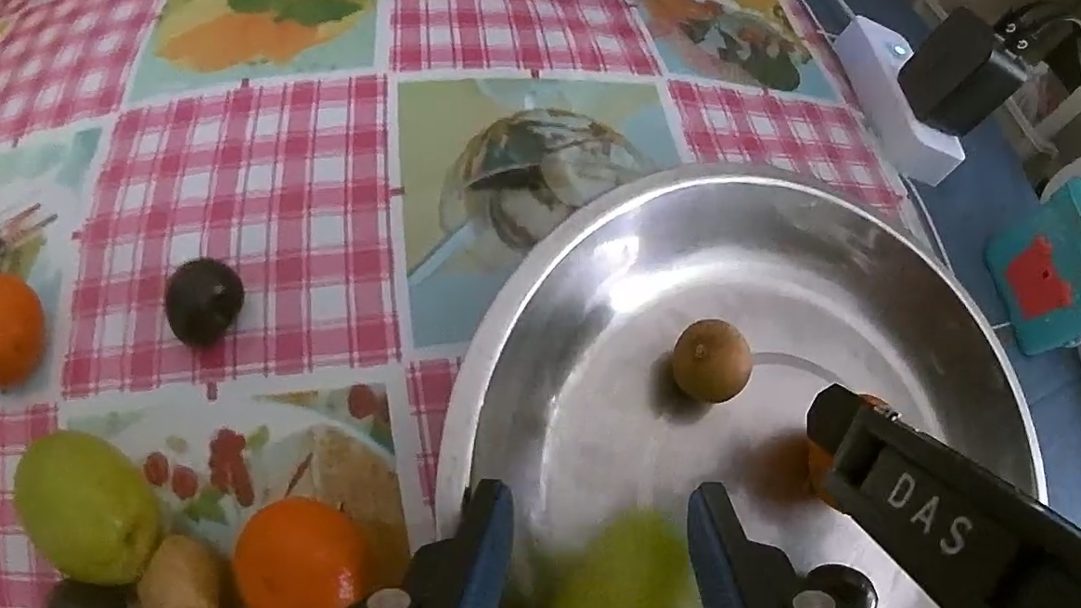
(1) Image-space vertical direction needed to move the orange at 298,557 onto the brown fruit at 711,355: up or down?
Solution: up
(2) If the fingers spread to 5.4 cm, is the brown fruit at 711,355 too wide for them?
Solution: no
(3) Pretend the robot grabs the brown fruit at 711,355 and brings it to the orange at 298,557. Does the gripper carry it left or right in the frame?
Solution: left
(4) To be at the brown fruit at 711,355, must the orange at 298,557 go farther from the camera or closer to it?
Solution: farther
